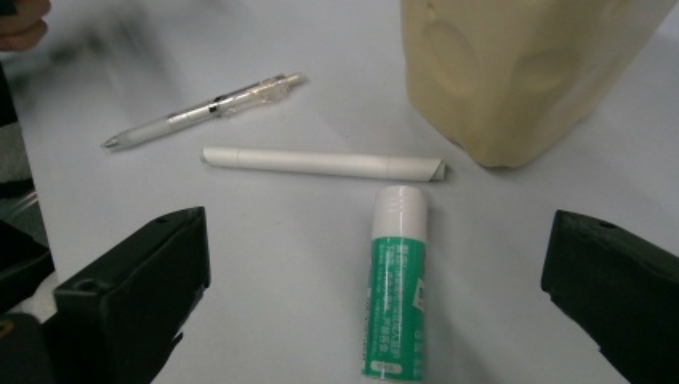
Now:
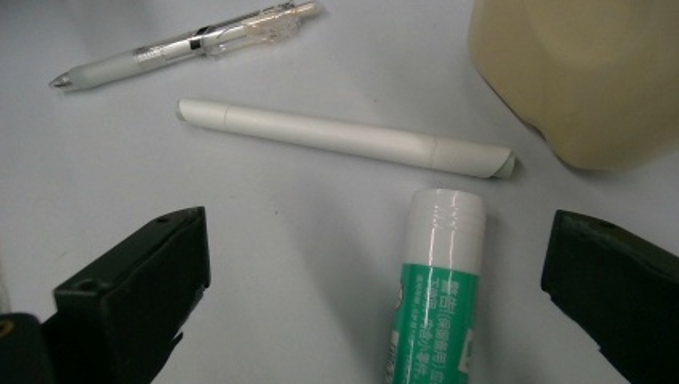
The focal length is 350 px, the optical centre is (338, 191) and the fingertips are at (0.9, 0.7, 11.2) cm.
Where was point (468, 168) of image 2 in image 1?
[414, 175]
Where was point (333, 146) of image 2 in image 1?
[317, 170]
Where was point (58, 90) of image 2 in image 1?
[107, 150]
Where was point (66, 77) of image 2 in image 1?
[115, 139]
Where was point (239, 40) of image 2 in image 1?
[245, 103]
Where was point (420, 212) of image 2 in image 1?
[379, 203]
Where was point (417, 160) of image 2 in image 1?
[377, 173]
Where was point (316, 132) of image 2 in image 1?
[304, 160]
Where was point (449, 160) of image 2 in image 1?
[400, 170]
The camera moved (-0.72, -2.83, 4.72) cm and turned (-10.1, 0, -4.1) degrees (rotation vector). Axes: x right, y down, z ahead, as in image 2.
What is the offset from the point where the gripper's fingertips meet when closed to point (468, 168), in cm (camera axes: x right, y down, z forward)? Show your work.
Match in image 1: (414, 175)
Lens distortion: small
Without the rotation = (414, 175) rotated by (10.1, 0, 4.1) degrees = (419, 118)
Parallax in y = 118 − 168 = -50 px
Pixels from centre = 118 − 191 = -73 px
Depth = (focal length × move down − pixels from centre × move ahead) ÷ parallax = (350 × (-2.83) − (-73) × 4.72) ÷ (-50) = (-990.5 − (-344.56)) ÷ (-50) = -645.94 ÷ (-50) = 12.9 cm
Right of the camera = (x − centre x) × depth ÷ focal length = (468 − 338) × 12.9 ÷ 350 = 4.8 cm
Down from the camera = (y − centre y) × depth ÷ focal length = (168 − 191) × 12.9 ÷ 350 = -0.8 cm
Offset = (right, down, depth) − fingertips = (4.8, -0.8, 12.9) − (0.9, 0.7, 11.2) = (3.9, -1.5, 1.7) cm
Is that point where the fingertips would close? no
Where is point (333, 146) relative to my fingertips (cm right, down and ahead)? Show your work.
Match in image 1: (317, 170)
Lens distortion: small
Without the rotation = (317, 170) rotated by (10.1, 0, 4.1) degrees = (320, 105)
Parallax in y = 105 − 146 = -41 px
Pixels from centre = 105 − 191 = -86 px
Depth = (focal length × move down − pixels from centre × move ahead) ÷ parallax = (350 × (-2.83) − (-86) × 4.72) ÷ (-41) = (-990.5 − (-405.92)) ÷ (-41) = -584.58 ÷ (-41) = 14.3 cm
Right of the camera = (x − centre x) × depth ÷ focal length = (333 − 338) × 14.3 ÷ 350 = -0.2 cm
Down from the camera = (y − centre y) × depth ÷ focal length = (146 − 191) × 14.3 ÷ 350 = -1.8 cm
Offset = (right, down, depth) − fingertips = (-0.2, -1.8, 14.3) − (0.9, 0.7, 11.2) = (-1.1, -2.5, 3.1) cm
Is that point where the fingertips would close? no
